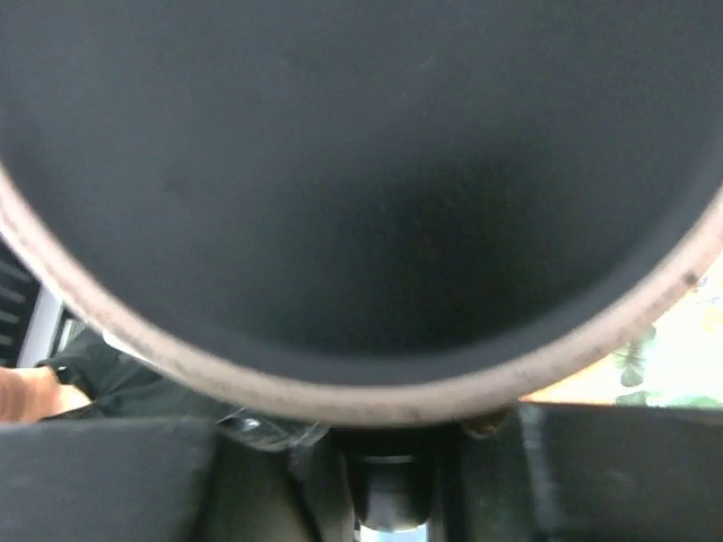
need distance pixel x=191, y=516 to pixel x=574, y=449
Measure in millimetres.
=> roughly 25 mm
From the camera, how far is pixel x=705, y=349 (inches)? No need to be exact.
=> 9 in or so.
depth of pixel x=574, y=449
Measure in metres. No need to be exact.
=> That's 0.03 m.
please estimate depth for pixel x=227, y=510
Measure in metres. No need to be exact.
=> It's 0.03 m away.
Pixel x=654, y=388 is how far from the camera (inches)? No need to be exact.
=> I'd estimate 10 in.
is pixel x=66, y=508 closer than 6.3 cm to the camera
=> Yes
